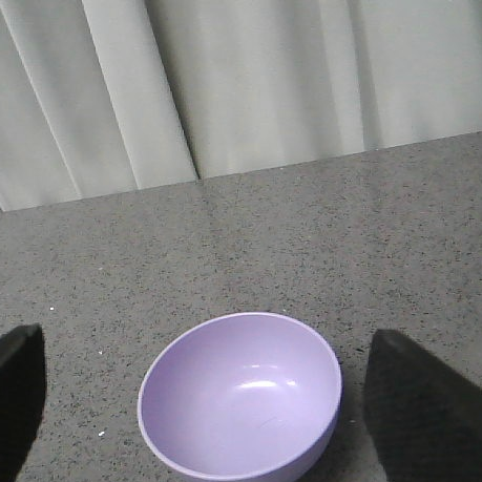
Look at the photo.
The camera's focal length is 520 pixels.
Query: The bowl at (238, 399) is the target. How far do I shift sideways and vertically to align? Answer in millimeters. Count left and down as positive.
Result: (-24, 175)
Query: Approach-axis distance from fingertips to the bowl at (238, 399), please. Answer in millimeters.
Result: 209
